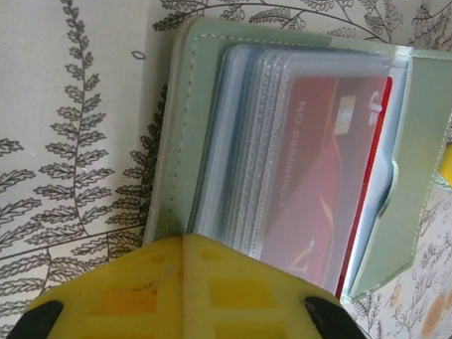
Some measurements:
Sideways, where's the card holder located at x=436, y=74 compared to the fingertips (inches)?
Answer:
Right by 4.1 in
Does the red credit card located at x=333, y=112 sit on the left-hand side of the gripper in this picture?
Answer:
No
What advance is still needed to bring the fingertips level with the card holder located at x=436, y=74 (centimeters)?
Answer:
Approx. 7.9 cm
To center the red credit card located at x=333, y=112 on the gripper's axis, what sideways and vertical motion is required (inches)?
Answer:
Right by 1.6 in, up by 1.0 in
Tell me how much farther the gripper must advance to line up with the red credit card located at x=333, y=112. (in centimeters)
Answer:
Approx. 2.6 cm
